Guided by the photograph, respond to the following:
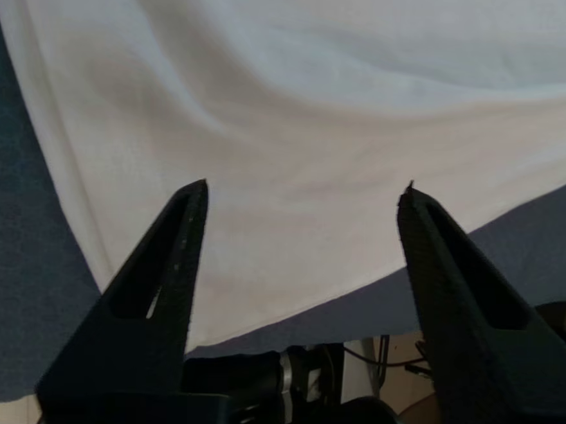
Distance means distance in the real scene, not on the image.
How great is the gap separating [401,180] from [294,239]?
6.1 cm

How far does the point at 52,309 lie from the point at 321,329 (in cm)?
14.7

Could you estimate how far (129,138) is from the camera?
0.141 metres

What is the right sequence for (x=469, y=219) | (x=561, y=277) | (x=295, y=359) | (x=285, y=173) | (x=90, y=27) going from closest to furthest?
(x=90, y=27) → (x=285, y=173) → (x=469, y=219) → (x=561, y=277) → (x=295, y=359)

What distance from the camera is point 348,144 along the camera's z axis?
0.597 feet

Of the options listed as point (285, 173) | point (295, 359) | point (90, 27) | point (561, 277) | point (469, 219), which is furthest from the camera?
point (295, 359)

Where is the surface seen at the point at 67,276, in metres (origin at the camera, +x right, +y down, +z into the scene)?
(-0.077, 0.023, 0.147)

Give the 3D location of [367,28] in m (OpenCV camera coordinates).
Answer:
(0.035, -0.076, 0.175)

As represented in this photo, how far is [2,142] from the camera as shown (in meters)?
0.123

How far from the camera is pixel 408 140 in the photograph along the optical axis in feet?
0.644

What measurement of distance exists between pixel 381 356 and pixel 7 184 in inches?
28.05

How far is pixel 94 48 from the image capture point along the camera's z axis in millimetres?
128

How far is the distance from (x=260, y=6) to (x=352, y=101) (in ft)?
0.166

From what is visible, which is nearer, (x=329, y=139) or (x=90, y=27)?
(x=90, y=27)

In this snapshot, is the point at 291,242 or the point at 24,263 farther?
the point at 291,242

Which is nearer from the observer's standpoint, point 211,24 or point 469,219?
point 211,24

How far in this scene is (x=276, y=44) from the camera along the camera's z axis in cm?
15.8

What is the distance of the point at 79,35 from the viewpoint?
12.5 cm

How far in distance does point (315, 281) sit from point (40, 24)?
15.2 centimetres

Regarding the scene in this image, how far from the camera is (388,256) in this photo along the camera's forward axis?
220 mm

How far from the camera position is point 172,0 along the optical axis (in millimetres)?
136

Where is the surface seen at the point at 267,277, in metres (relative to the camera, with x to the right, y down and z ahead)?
(-0.007, 0.030, 0.193)

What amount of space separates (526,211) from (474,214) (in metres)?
0.089
